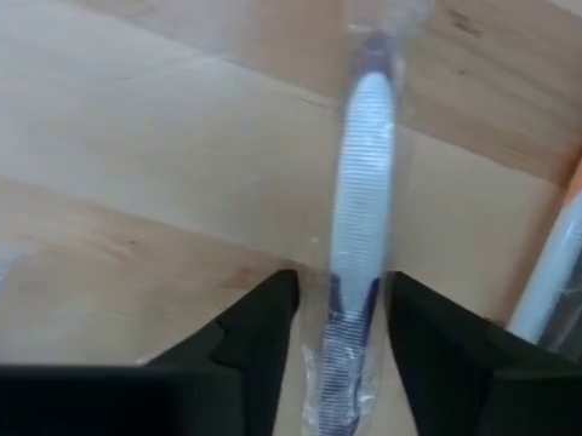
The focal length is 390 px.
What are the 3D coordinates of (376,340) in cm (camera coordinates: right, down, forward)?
(2.2, 3.2, 10.2)

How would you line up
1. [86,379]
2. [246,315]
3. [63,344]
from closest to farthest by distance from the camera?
[86,379] → [246,315] → [63,344]

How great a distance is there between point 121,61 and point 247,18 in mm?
30

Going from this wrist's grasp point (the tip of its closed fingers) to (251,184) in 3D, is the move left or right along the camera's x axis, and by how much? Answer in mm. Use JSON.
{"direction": "left", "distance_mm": 23}

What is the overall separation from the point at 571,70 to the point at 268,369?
0.107 m

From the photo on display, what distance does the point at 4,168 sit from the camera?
9.0 centimetres

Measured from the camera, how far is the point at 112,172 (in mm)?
93

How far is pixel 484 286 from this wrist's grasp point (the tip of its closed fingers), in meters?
0.041

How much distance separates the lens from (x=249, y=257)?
10.0cm

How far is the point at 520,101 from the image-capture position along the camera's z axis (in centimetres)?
10.1

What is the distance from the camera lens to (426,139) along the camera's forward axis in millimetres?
100

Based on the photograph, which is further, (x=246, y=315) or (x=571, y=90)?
(x=571, y=90)

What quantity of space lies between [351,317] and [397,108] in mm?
54

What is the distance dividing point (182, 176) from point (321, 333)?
53 millimetres

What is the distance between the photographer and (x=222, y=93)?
0.304ft

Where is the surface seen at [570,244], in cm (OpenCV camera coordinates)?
(7.3, 0.7, 10.1)

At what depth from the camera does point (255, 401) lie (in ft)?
0.221

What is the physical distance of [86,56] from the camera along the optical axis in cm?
8.8

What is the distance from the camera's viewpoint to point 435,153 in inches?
3.98

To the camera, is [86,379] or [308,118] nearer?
[86,379]

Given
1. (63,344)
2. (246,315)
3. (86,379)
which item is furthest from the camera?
(63,344)

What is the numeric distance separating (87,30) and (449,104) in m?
0.087

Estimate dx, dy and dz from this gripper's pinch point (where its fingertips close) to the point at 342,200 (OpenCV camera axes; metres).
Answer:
(0.000, -0.023, -0.011)

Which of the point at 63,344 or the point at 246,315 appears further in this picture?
the point at 63,344

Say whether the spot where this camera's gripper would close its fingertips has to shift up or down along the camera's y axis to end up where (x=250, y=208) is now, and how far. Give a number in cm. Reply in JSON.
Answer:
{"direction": "up", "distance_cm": 2.1}

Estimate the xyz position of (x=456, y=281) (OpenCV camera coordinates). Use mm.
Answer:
(46, 18, 108)

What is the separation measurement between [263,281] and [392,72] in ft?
0.200
